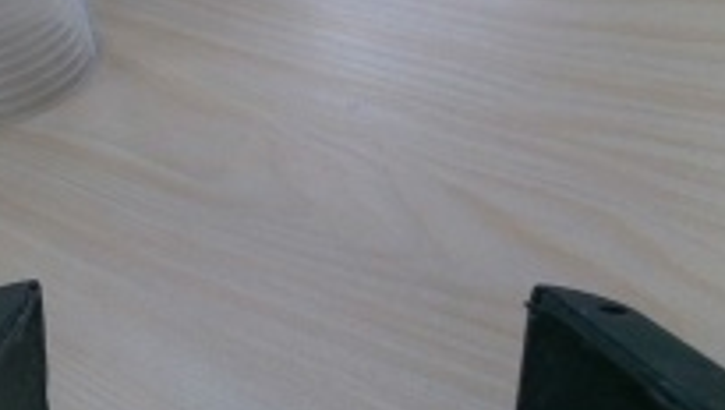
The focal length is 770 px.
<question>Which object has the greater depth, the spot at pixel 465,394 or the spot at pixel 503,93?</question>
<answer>the spot at pixel 503,93</answer>
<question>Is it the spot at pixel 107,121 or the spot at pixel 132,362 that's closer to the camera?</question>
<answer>the spot at pixel 132,362</answer>
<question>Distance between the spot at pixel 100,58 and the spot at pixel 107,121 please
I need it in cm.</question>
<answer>3.9 centimeters</answer>
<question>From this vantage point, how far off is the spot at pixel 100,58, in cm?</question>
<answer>27.7 centimeters</answer>
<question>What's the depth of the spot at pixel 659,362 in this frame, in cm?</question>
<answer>8.5 centimeters</answer>
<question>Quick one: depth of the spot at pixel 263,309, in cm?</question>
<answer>19.3 centimeters</answer>
